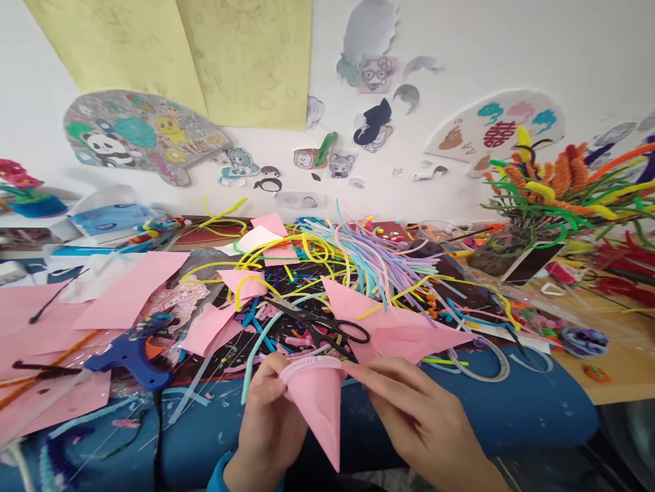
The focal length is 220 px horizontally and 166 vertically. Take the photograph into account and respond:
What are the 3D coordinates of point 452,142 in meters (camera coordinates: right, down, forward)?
(0.295, -0.323, 0.531)

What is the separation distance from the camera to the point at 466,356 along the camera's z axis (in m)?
0.340

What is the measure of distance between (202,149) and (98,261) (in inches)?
14.60

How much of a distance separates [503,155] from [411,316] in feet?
1.920

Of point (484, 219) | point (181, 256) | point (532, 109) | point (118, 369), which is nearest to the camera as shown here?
point (118, 369)

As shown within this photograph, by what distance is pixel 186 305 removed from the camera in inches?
14.02

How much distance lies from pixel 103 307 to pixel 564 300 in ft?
3.149

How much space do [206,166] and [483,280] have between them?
29.56 inches

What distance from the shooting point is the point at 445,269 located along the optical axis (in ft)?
1.658

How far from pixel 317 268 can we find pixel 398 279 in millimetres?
170

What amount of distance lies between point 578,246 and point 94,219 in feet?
4.453

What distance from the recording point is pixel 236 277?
0.385m

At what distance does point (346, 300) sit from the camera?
0.381 metres

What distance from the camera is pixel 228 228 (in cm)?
56.7

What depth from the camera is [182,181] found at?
1.756ft

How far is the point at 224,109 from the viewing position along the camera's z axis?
0.429 meters

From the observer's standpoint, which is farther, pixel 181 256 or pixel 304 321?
pixel 181 256

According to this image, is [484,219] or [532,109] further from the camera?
[484,219]

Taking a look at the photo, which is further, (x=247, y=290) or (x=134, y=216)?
(x=134, y=216)

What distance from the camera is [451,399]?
16.3 cm

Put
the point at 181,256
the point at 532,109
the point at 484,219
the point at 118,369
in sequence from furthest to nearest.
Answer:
the point at 484,219
the point at 532,109
the point at 181,256
the point at 118,369

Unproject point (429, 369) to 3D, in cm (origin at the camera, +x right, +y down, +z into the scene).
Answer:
(15.1, 24.2, 31.5)

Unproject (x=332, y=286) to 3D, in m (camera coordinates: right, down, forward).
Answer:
(0.009, 0.100, 0.394)
